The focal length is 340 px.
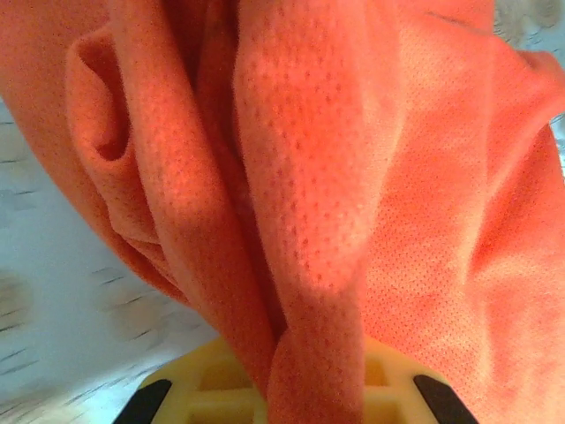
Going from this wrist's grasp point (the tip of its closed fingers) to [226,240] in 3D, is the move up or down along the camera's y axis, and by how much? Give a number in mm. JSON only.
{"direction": "up", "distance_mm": 30}

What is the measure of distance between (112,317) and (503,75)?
157 mm

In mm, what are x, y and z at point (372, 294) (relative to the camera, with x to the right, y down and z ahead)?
(25, 24, 100)

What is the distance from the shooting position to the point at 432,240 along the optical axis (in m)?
0.11

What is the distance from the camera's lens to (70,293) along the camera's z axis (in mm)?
100

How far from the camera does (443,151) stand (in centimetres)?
11.1

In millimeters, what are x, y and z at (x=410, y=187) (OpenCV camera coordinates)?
(39, -8, 107)

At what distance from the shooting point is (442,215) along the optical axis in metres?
0.11

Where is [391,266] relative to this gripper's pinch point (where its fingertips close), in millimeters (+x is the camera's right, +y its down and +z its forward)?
(30, -18, 9)

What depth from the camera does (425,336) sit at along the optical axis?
0.10 metres

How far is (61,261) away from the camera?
99 mm

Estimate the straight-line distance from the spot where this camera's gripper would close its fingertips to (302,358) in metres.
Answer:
0.04

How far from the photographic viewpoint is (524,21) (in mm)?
181

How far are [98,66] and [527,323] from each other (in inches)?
6.03

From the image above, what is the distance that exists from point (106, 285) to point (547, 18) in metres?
0.25

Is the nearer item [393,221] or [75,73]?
[75,73]

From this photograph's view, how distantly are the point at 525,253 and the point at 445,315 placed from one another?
0.04 meters

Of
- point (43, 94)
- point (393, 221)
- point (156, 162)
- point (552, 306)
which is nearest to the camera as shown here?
point (156, 162)

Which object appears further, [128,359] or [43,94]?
[128,359]

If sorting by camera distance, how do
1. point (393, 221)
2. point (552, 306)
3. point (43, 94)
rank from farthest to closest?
1. point (552, 306)
2. point (393, 221)
3. point (43, 94)

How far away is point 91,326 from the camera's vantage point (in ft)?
0.33

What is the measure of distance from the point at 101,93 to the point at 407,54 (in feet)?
0.29

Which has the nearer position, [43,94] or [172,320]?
[43,94]

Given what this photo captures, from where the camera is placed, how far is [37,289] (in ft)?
0.32

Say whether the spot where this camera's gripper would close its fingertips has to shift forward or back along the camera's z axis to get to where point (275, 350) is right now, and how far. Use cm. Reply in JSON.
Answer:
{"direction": "back", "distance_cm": 3.4}

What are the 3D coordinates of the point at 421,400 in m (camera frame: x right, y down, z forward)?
(0.022, 0.031, 0.056)
